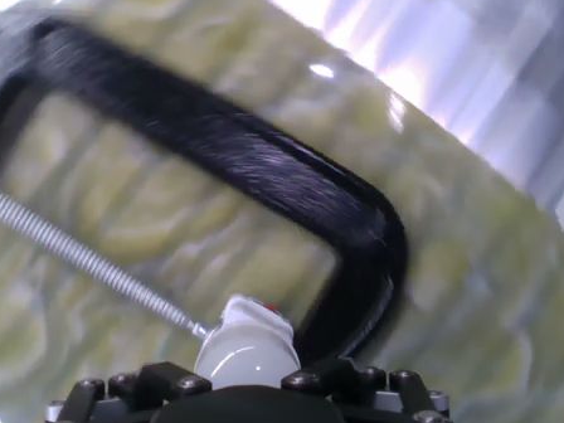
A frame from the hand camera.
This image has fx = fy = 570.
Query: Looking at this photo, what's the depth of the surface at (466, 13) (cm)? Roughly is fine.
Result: About 36 cm
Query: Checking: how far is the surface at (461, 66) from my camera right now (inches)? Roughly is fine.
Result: About 14 in
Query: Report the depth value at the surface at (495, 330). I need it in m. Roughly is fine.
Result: About 0.36 m
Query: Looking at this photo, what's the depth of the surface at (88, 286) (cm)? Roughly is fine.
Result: About 34 cm
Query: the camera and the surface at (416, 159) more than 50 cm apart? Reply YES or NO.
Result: NO
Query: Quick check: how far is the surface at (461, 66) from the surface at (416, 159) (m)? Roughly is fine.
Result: About 0.06 m
